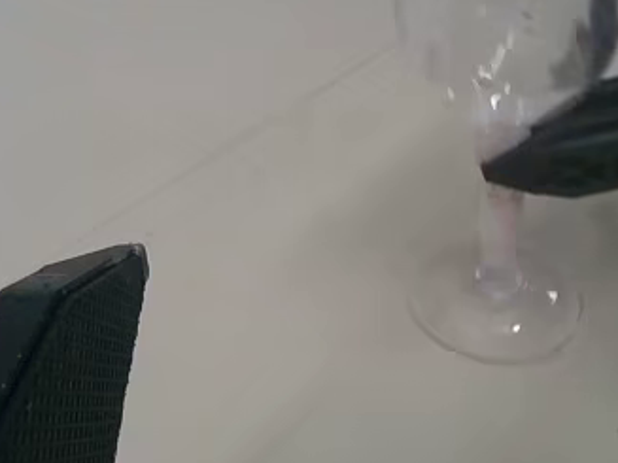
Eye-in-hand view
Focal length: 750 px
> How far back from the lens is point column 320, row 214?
Close to 32.5 centimetres.
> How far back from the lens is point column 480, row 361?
Close to 25.7 centimetres.
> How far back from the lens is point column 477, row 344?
Close to 25.9 centimetres.
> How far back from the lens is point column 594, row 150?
Close to 21.1 centimetres.
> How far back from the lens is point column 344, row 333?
Close to 27.1 centimetres.
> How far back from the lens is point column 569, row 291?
Close to 27.7 centimetres.
